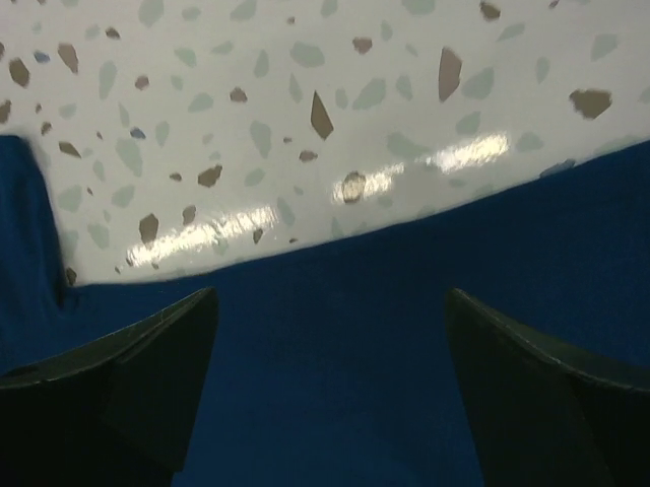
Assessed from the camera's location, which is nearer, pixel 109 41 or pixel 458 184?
pixel 458 184

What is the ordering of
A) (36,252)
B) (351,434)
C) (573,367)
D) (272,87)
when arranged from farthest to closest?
(36,252), (351,434), (272,87), (573,367)

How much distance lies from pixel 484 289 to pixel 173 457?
175mm

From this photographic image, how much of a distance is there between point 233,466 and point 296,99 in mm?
249

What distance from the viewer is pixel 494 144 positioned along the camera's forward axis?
0.217 m

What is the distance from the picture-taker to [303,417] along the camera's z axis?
26.1cm

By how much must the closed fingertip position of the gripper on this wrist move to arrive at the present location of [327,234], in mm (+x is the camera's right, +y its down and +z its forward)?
(-2, -27, 93)

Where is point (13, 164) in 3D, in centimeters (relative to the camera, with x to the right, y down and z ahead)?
(-22.3, -5.9, 27.5)

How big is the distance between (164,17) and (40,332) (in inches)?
9.39

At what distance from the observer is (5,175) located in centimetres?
27.8

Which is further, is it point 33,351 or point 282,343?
point 33,351

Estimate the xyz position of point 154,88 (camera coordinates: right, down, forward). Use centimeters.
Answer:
(-11.2, -10.1, 24.9)

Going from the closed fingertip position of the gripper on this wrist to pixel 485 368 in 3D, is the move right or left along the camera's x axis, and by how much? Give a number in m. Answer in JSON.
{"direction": "right", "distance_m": 0.043}

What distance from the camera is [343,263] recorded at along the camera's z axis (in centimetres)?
24.2

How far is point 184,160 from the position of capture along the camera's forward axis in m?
0.253

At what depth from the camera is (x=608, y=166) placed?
206mm

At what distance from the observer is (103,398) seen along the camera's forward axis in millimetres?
76

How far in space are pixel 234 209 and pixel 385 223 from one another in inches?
3.74

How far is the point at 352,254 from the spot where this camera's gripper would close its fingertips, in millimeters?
93

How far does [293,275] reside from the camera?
0.250 m

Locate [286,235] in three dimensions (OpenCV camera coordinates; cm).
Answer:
(-2.9, -0.9, 24.8)

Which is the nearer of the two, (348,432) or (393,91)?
(393,91)

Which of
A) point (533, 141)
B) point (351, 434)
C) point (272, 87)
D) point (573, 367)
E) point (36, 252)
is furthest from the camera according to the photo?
point (36, 252)

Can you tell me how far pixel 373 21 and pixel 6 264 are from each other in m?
0.304

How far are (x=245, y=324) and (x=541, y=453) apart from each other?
0.676 feet

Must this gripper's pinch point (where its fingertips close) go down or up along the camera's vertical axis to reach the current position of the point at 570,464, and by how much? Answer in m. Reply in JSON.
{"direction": "down", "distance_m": 0.021}

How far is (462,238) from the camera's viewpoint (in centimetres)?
22.5
